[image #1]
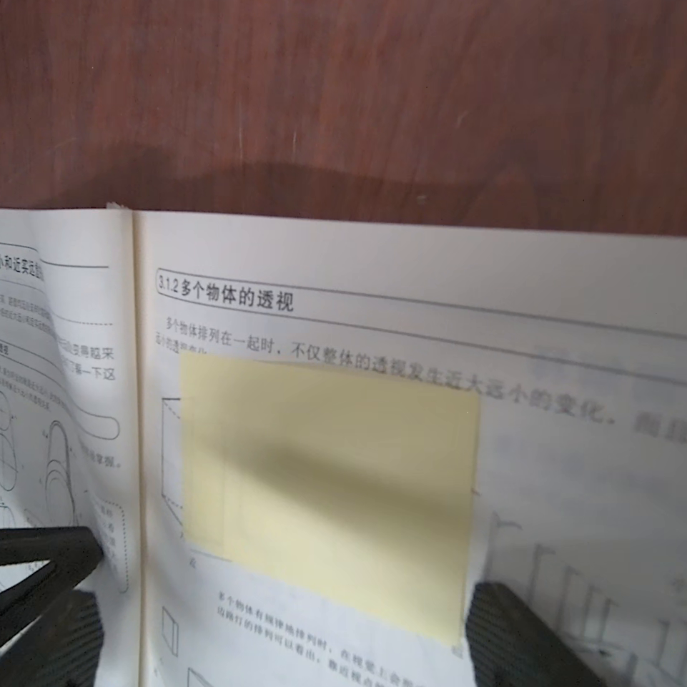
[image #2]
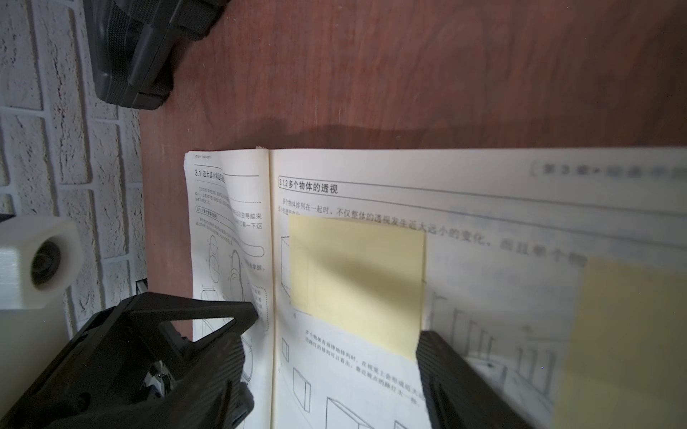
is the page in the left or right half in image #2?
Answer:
Right.
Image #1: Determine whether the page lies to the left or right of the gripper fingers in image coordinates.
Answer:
Left.
